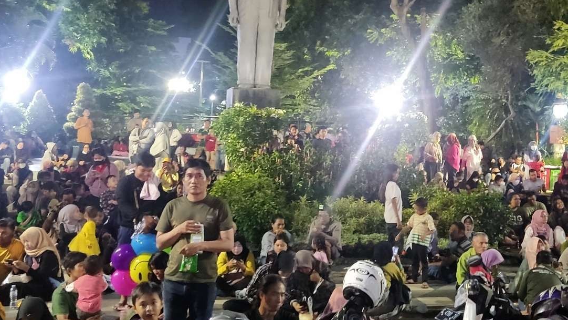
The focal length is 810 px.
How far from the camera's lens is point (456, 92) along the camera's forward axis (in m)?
30.5

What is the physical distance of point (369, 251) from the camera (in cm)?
1262

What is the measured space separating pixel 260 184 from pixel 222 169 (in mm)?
3434

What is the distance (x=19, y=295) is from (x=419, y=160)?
851 centimetres

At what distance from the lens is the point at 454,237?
1219cm

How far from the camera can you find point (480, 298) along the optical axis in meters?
5.82

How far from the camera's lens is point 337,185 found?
43.9 ft

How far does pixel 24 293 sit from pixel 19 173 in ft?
24.7

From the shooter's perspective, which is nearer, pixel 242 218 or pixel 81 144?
pixel 242 218

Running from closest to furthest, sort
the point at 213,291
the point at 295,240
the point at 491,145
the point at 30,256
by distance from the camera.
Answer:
the point at 213,291
the point at 30,256
the point at 295,240
the point at 491,145

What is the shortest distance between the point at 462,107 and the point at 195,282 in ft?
84.1

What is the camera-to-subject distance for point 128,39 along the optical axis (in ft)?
142

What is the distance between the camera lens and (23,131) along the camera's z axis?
97.6ft

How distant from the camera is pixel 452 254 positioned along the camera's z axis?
11801mm

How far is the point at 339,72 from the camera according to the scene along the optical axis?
118ft

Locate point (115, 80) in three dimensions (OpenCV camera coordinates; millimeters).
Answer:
(-8542, -4051, 42136)

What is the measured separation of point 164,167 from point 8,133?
1443 centimetres

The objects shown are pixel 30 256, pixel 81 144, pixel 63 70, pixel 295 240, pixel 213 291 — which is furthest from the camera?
pixel 63 70

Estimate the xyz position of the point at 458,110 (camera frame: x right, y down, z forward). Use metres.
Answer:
(6.67, -1.91, 30.49)

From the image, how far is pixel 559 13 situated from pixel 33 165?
49.1ft

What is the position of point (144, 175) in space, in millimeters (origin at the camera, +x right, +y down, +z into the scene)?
(-1756, 192, 10397)

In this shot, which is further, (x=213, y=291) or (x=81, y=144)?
(x=81, y=144)

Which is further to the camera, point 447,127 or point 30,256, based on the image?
point 447,127
